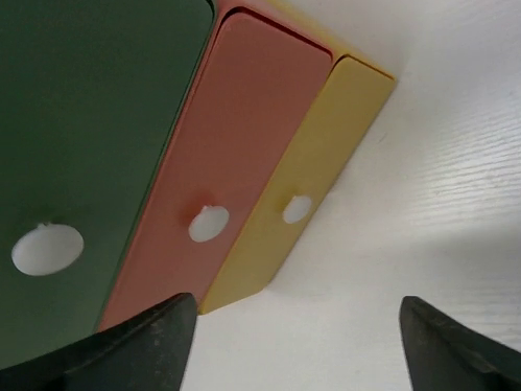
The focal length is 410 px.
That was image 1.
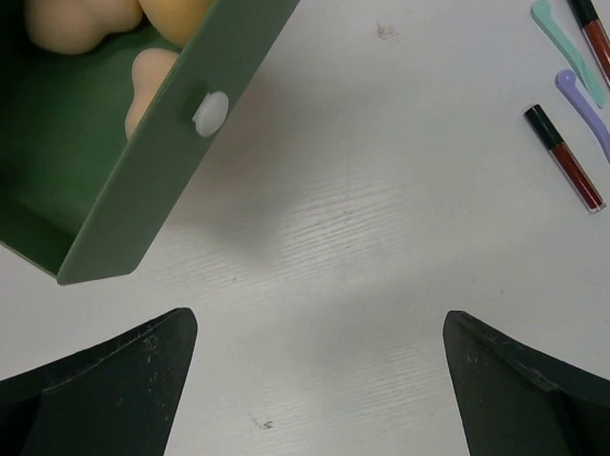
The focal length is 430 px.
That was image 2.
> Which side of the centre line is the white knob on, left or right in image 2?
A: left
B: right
A
